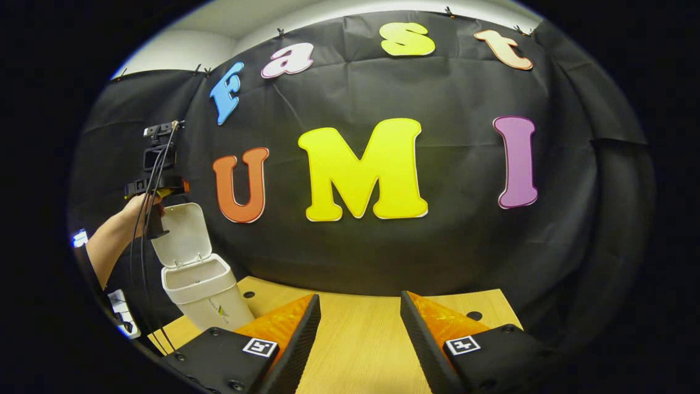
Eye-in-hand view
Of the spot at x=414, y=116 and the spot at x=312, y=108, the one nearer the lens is the spot at x=414, y=116.
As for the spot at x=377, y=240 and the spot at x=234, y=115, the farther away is the spot at x=234, y=115.
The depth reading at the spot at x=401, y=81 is 507 mm.
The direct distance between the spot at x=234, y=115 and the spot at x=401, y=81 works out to 638 mm.
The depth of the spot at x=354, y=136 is 538 mm.
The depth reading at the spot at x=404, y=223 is 523 mm.
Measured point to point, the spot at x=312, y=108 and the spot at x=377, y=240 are 505 mm apart.
